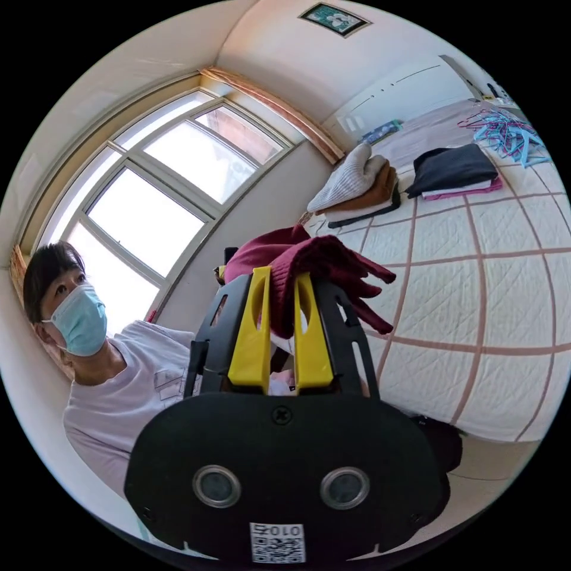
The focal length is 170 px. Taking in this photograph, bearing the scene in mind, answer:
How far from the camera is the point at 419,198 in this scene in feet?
1.44

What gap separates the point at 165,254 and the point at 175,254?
96 mm

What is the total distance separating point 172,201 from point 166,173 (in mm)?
308

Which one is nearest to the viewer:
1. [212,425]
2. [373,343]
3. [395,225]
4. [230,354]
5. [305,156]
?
[212,425]

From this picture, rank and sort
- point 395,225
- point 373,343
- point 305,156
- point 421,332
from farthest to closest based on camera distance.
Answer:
point 305,156
point 395,225
point 373,343
point 421,332

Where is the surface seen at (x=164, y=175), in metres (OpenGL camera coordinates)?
(-1.151, 1.097, -1.081)

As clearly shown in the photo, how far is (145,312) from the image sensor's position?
1.18 m

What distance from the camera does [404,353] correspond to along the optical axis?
0.28 m

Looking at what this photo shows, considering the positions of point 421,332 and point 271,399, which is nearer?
point 271,399

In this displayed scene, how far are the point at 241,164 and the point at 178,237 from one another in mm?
1046

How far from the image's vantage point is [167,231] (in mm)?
1219

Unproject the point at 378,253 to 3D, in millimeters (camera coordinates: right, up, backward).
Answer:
(308, 130, -495)

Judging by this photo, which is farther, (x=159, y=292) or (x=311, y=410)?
(x=159, y=292)

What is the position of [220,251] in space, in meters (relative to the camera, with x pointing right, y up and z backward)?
(-0.544, 0.334, -1.298)

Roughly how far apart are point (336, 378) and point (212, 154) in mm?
2111

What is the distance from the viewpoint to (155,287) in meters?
1.21

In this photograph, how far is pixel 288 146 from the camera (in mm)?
1674

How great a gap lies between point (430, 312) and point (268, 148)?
7.605ft

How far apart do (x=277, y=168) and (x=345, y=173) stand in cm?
123.6

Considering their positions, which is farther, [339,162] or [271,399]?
[339,162]

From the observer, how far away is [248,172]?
4.961 ft

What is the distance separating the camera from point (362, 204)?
0.58m

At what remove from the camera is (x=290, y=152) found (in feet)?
4.78
